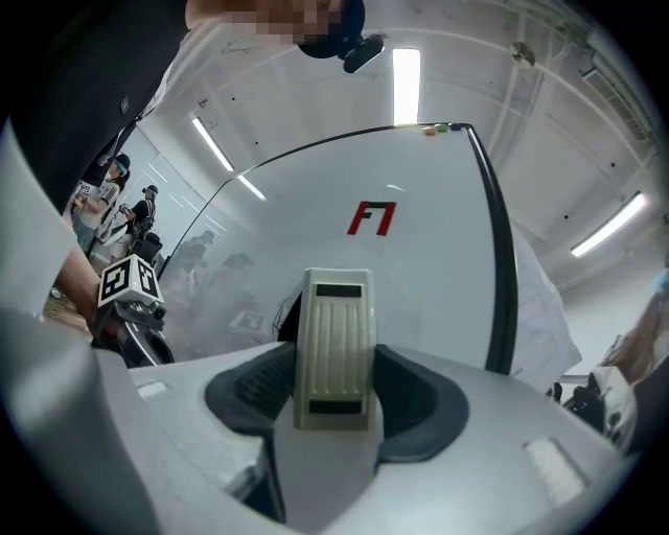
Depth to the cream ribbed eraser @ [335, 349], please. 0.094 meters
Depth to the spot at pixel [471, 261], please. 0.123 meters
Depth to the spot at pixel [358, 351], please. 0.093 meters
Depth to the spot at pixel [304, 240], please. 0.217 meters
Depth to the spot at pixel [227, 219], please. 0.412 meters
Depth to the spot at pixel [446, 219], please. 0.153 meters
